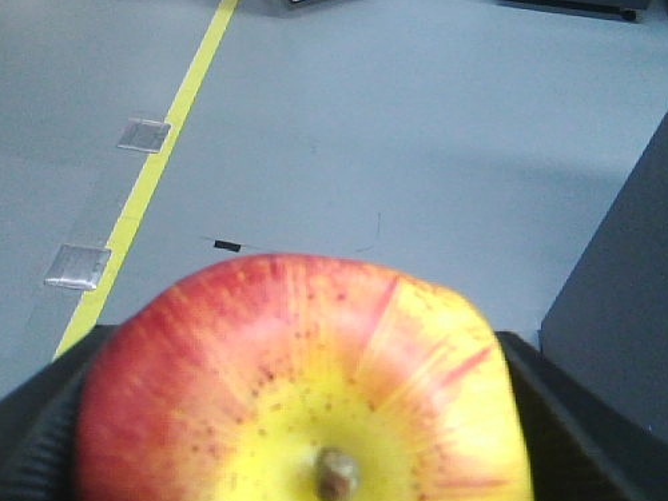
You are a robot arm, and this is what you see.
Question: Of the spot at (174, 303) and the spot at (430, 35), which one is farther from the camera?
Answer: the spot at (430, 35)

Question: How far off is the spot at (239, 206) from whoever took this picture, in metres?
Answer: approx. 1.63 meters

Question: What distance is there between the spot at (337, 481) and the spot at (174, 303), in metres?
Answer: approx. 0.03 meters

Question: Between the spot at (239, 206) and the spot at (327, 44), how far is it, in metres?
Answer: approx. 0.72 meters

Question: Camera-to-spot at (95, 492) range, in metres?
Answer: approx. 0.09 meters

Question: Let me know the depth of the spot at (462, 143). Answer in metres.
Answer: approx. 1.81 meters

